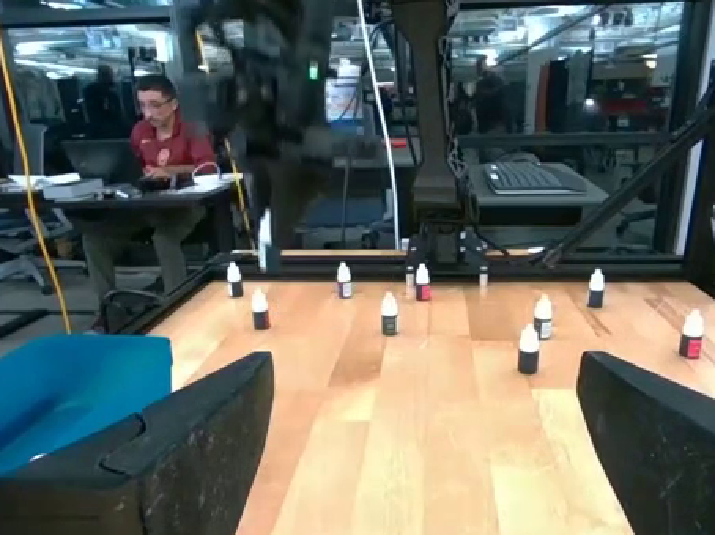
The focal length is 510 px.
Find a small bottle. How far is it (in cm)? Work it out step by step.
Location: (690, 345)
Opposite edges: (689, 358), (695, 310)
Apparent size = sqrt((695 - 689)^2 + (358 - 310)^2) = 48 px
True size: about 5.0 cm
Distance from the camera = focal length * true size / apparent size = 510 * 5.0 / 48 = 53.1 cm
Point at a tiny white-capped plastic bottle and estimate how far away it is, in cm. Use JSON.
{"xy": [235, 288], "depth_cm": 71.9}
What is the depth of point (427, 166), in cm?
68.2
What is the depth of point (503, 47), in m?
2.72
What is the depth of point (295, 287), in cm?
74.6
